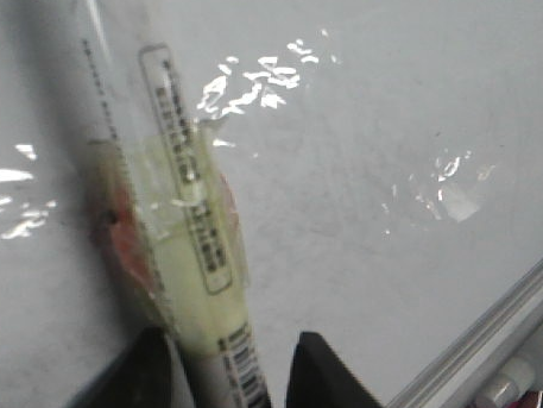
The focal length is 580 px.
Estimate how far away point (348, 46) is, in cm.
16.6
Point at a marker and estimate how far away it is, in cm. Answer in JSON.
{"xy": [175, 231], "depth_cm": 10.3}
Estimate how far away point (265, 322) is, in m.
0.150
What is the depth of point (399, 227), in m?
0.184
